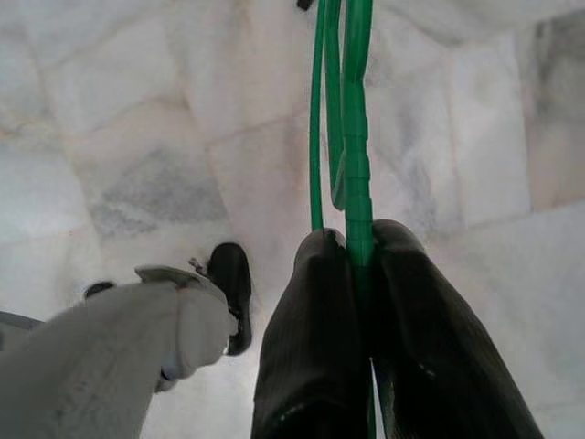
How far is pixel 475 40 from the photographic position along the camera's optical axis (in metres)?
0.643

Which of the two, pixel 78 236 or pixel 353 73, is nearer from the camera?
pixel 353 73

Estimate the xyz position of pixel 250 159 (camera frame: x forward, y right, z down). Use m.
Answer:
(0.663, -0.076, -0.101)

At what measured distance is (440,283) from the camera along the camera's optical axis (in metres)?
0.067

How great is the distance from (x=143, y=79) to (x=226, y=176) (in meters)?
0.234

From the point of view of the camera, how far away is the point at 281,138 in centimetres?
65.9

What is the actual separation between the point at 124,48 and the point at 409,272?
75.7 cm

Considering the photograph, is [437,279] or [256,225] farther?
[256,225]

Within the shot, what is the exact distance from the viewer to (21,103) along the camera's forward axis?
0.689 metres

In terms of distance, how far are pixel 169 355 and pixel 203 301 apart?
82 millimetres

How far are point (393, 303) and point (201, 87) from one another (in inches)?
26.54

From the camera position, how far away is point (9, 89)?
691mm

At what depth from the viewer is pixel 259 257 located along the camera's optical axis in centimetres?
66.6

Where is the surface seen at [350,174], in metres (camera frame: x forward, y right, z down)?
(0.078, 0.012, -0.009)

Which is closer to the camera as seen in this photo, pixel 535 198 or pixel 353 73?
pixel 353 73

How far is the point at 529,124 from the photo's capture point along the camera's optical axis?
2.110 feet

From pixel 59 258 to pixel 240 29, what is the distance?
534mm

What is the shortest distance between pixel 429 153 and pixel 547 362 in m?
0.423

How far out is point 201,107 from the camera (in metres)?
0.666

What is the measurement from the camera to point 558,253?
2.117ft

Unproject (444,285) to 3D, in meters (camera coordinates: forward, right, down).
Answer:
(0.067, 0.027, 0.012)
